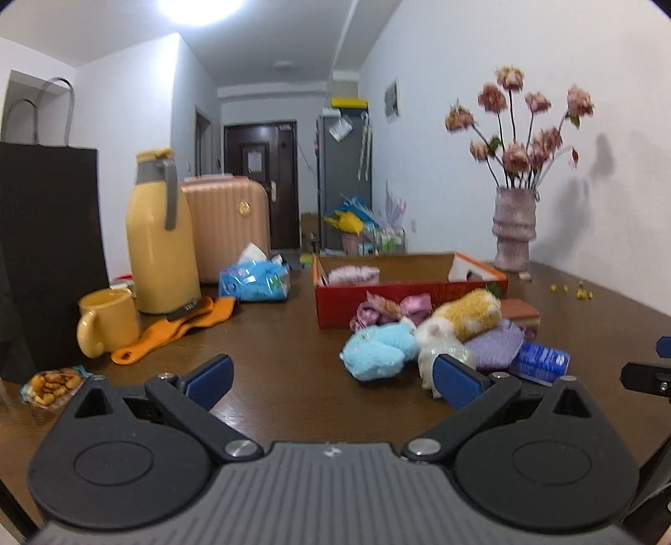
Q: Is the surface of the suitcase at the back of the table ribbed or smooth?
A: Ribbed
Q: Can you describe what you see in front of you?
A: Beyond my black gripper is a brown table holding a yellow jug and mug, a black bag, a red open box, small soft items, a pink suitcase and a vase of flowers, with a dark door in the background.
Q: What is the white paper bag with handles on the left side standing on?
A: Black
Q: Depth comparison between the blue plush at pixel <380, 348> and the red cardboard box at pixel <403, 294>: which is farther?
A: The red cardboard box
